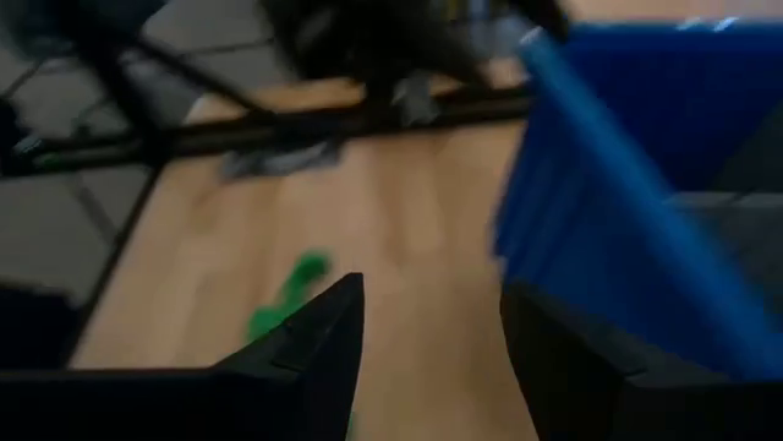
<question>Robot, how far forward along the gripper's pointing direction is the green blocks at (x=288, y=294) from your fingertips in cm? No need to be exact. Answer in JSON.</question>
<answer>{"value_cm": 29}</answer>
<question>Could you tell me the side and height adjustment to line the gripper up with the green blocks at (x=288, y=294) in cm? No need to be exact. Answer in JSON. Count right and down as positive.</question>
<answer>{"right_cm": -13, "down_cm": 17}</answer>
